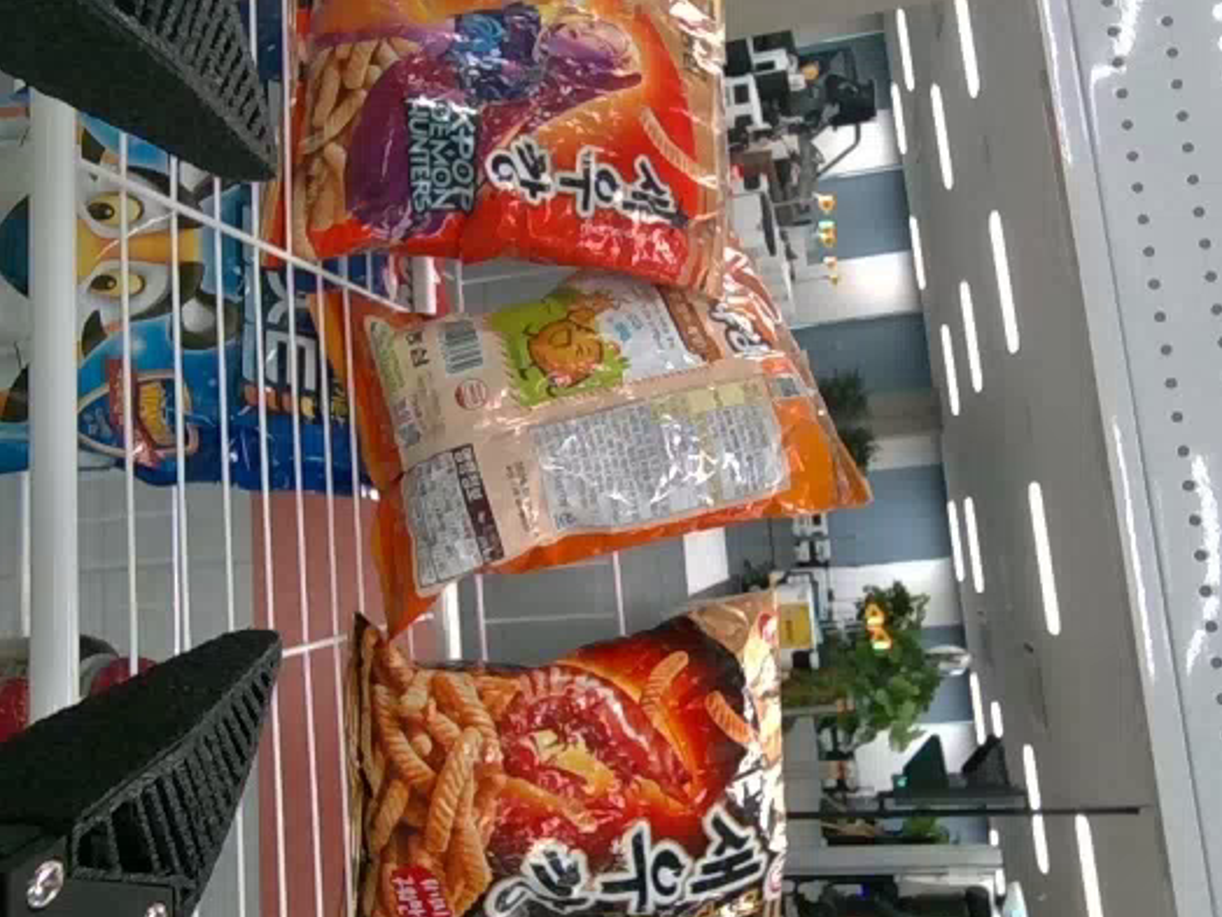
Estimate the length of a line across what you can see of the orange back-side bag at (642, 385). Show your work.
True span ≈ 21.3 cm
Edge pixels: (366, 461), (793, 344)
Span in pixels = √((793 − 366)² + (461 − 344)²) = 443 px
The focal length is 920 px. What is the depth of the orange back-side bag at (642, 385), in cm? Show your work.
Depth = focal length × true span / span in pixels = 920 × 21.3 / 443 = 44.2 cm
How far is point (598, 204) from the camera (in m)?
0.418
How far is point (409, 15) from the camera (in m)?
0.400
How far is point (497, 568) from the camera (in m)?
0.401
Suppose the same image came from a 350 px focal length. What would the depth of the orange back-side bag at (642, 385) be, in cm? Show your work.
Depth = focal length × true span / span in pixels = 350 × 21.3 / 443 = 16.8 cm
